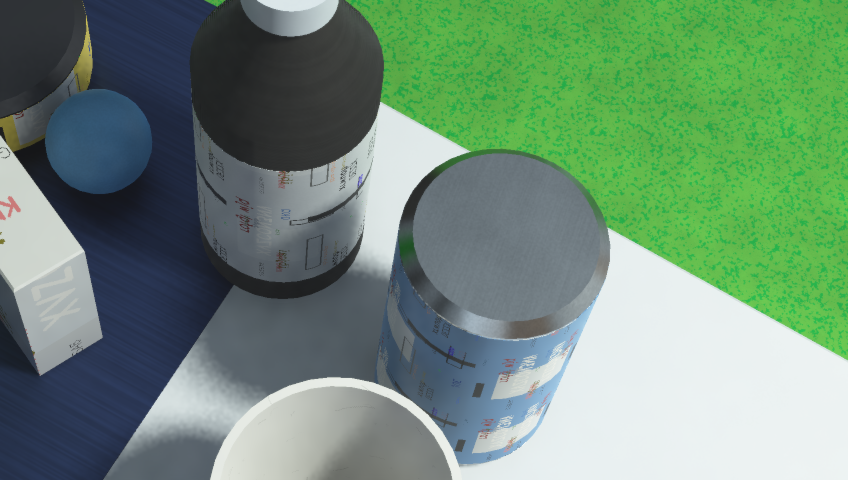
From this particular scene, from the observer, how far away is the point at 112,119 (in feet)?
1.951

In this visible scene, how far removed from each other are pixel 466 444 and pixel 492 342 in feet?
0.293

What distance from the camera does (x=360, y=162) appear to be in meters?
0.545

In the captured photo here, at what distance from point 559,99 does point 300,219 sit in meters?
1.056

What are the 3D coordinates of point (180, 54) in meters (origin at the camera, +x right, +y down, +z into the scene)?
(-0.099, -0.076, 0.656)

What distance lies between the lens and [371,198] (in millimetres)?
635

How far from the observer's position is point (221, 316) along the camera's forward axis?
0.606m

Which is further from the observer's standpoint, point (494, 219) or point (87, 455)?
point (87, 455)

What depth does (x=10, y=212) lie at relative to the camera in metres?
0.536

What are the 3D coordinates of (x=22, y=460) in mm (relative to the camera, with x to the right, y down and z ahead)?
(-143, 78, 573)

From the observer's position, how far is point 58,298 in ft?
1.796

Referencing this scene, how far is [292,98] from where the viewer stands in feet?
1.640

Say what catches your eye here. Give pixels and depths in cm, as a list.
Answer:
- ball (98, 141): 59.2 cm

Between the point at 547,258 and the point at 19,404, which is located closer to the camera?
the point at 547,258

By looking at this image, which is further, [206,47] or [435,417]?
[435,417]

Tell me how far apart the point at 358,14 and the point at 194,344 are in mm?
150

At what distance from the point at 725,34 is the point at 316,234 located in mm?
1146

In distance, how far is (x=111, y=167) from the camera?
59.6 cm
